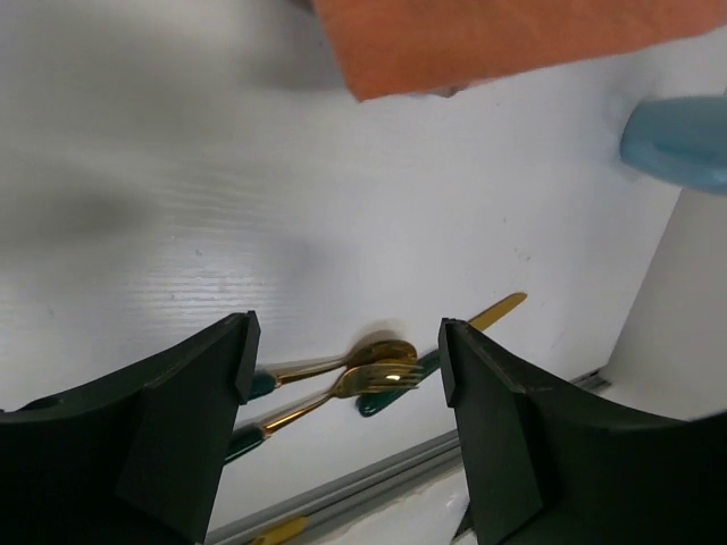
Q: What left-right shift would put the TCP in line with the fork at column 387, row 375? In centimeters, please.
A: right: 2.1 cm
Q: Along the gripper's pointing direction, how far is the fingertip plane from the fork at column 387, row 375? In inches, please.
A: 1.9 in
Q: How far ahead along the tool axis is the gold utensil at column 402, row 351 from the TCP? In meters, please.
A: 0.062 m
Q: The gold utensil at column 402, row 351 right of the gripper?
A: yes
